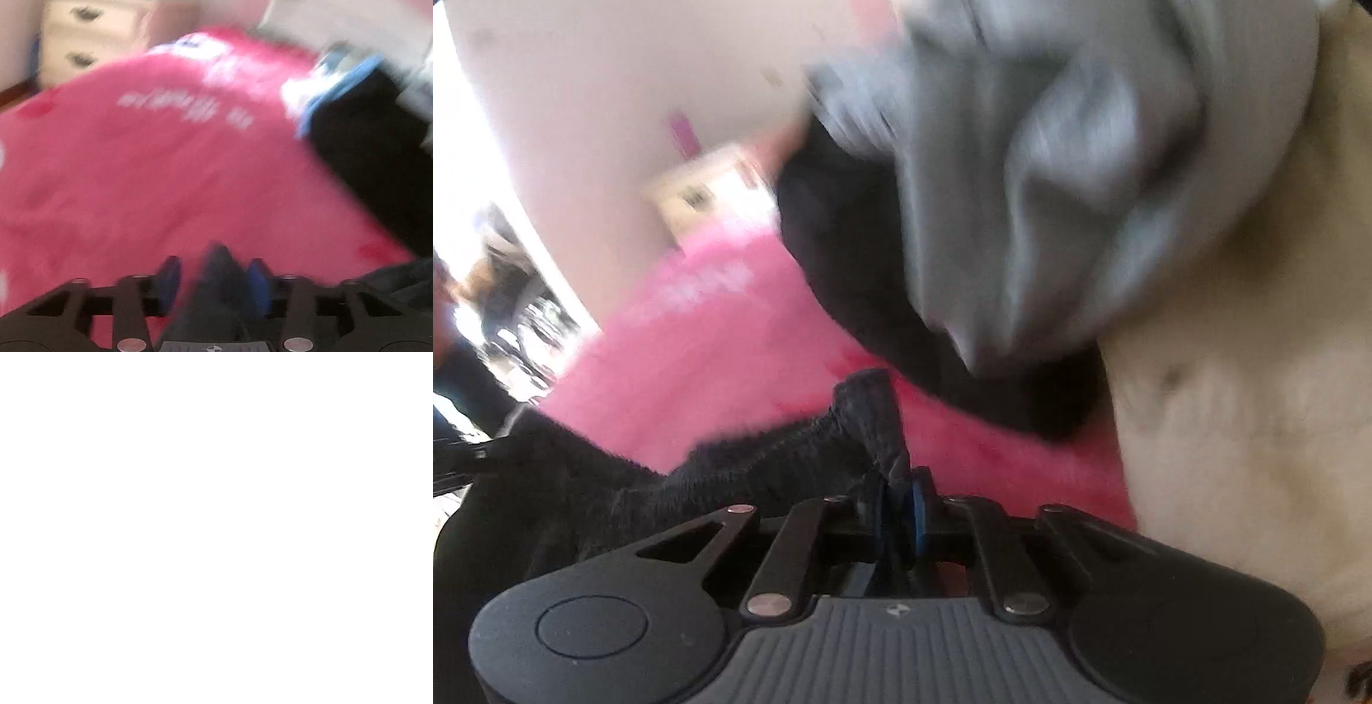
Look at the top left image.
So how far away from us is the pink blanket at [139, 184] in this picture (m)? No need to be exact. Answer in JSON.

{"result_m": 0.24}

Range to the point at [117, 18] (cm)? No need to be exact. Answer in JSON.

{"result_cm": 78}

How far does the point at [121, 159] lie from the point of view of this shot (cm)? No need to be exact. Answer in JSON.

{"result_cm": 26}

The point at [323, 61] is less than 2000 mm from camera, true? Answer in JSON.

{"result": true}

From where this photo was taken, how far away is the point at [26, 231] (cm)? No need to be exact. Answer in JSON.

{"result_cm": 17}

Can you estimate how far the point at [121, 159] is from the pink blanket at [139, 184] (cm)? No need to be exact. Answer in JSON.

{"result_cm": 4}

